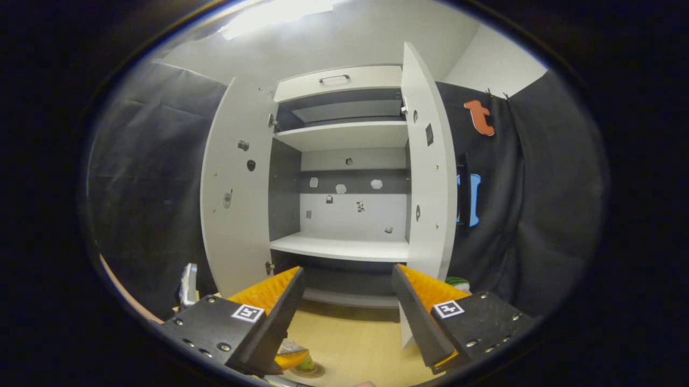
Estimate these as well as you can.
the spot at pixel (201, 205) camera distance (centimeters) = 28.2
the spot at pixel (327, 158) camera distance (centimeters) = 76.8
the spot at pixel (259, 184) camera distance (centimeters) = 48.2
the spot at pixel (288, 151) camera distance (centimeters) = 65.8
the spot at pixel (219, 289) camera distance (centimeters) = 28.9
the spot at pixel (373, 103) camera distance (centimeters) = 57.6
